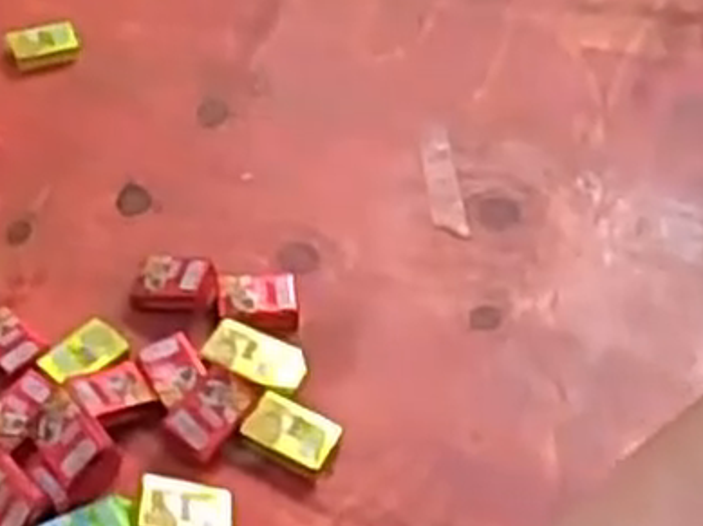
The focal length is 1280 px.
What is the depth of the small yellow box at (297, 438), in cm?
37.1
